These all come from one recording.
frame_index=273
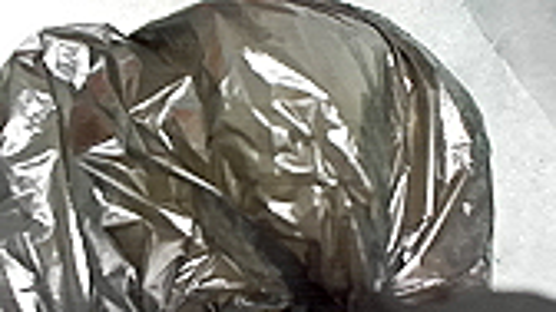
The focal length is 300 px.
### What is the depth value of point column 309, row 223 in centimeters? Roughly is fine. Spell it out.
twelve centimetres

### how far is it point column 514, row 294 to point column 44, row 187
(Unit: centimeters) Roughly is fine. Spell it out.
seventeen centimetres

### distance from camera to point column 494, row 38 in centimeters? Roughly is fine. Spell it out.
one hundred three centimetres

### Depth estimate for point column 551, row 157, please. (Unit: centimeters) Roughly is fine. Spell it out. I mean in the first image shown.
one hundred eleven centimetres

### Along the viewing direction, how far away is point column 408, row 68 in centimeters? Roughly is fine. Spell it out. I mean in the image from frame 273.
fourteen centimetres

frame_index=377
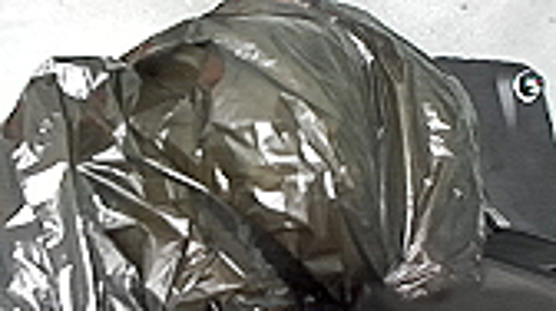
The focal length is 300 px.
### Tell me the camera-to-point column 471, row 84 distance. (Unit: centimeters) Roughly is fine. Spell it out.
fifty-three centimetres

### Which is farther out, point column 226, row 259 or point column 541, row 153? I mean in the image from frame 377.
point column 541, row 153

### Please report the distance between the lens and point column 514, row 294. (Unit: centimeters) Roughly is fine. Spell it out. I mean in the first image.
six centimetres

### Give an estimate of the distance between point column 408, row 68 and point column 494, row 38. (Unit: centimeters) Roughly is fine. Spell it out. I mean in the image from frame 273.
one hundred eighteen centimetres

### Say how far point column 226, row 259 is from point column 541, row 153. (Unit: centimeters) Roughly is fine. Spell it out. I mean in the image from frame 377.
sixty-four centimetres

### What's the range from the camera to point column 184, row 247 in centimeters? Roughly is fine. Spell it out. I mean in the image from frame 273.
thirteen centimetres

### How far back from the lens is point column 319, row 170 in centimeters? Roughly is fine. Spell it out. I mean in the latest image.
twelve centimetres

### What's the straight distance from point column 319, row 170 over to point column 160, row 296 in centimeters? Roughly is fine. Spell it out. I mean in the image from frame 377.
nine centimetres

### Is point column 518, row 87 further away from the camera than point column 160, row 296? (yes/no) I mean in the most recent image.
yes

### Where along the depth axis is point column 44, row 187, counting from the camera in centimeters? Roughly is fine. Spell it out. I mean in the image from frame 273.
thirteen centimetres

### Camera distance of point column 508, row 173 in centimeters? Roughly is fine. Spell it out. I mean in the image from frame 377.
fifty-one centimetres

